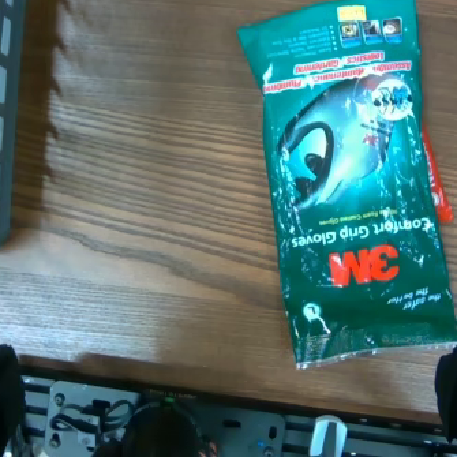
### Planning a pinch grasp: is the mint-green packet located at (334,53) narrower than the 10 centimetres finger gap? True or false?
False.

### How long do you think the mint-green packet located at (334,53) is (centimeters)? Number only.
28.4

